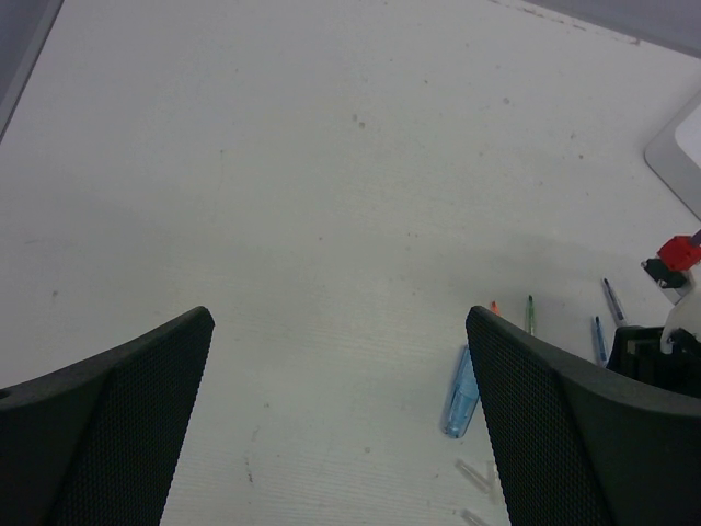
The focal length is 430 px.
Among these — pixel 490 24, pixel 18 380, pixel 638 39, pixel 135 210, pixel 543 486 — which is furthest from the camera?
pixel 638 39

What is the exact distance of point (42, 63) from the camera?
0.392 m

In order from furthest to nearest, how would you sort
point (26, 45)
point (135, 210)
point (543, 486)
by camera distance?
point (26, 45)
point (135, 210)
point (543, 486)

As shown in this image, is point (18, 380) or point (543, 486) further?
point (18, 380)

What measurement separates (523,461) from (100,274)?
359 millimetres

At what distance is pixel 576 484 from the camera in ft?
0.273

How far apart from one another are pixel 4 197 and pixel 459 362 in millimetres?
420

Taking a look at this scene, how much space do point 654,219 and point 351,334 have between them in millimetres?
386

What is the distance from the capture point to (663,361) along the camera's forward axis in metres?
0.293

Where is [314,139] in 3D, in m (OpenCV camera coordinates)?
(-0.043, -0.127, 0.428)

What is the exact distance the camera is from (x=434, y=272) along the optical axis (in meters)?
0.417

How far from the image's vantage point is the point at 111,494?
9.0 cm

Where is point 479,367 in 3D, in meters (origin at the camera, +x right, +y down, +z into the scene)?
(0.039, 0.033, 0.138)

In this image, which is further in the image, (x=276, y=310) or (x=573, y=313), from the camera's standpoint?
(x=573, y=313)

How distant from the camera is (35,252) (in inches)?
13.70

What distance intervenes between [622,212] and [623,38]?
0.849 ft

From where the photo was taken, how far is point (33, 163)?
1.202 ft

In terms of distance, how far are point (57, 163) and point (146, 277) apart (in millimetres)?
131

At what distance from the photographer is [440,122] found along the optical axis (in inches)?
18.30

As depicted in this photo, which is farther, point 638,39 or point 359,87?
point 638,39

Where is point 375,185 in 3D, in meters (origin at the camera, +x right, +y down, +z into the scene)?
(0.018, -0.081, 0.428)

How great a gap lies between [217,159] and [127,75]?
0.121 meters

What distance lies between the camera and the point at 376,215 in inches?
16.53
